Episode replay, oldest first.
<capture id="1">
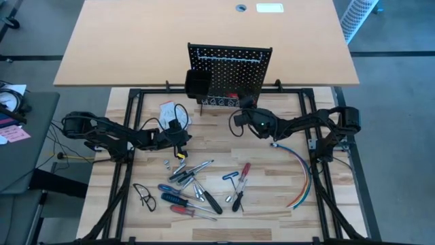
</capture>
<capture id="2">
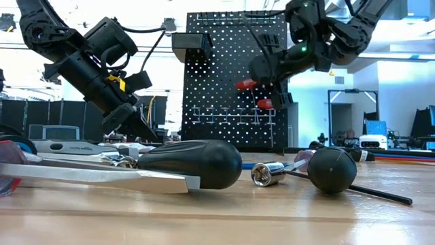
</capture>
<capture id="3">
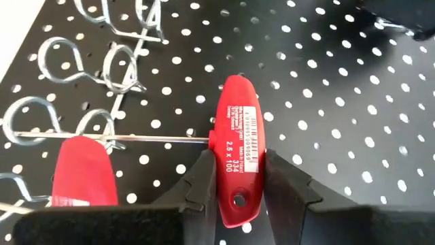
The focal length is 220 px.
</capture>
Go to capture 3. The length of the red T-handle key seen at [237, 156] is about 0.071 meters.
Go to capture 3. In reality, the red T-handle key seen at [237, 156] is 0.023 meters wide.
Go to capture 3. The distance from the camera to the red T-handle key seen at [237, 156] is 0.096 meters.
